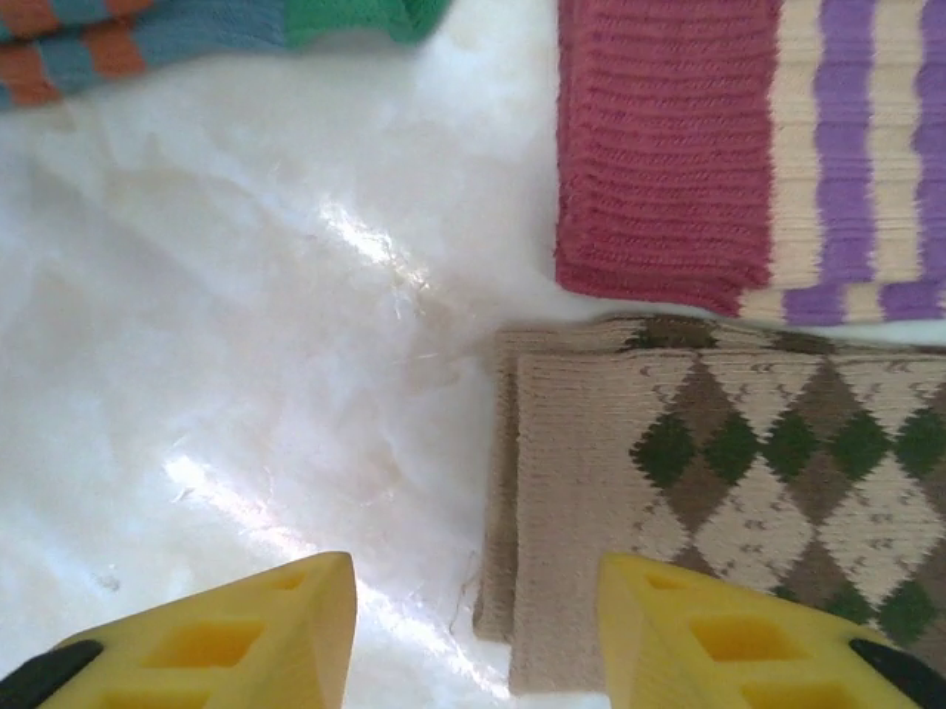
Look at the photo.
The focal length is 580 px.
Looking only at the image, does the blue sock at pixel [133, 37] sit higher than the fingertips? yes
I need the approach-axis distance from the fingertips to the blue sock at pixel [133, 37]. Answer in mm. 69 mm
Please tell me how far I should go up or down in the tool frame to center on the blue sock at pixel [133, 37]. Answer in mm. up by 81 mm
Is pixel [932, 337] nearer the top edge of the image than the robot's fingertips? yes
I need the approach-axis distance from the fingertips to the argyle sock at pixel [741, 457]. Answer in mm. 31 mm
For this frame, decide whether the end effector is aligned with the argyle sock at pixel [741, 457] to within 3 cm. no
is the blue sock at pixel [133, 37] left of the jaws yes
